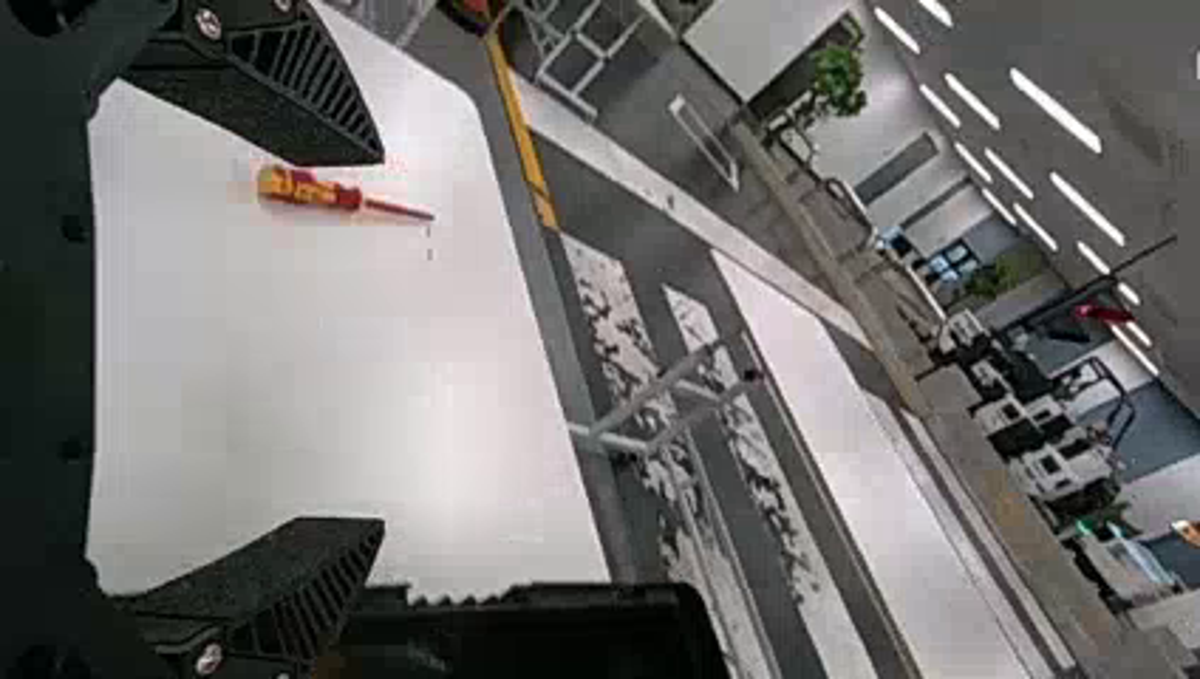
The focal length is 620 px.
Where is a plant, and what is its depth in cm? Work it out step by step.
Position in the image: (836, 97)
Endpoints: (830, 46), (830, 114)
Apparent size = 114 − 46 = 68 px
Physical size ≈ 84.0 cm
Depth = focal length × physical size / apparent size = 620 × 84.0 / 68 = 765.9 cm
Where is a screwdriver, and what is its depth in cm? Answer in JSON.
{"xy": [290, 185], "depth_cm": 53.6}
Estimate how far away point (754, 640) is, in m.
1.938
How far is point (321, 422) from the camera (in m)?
0.450
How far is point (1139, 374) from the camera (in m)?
8.889
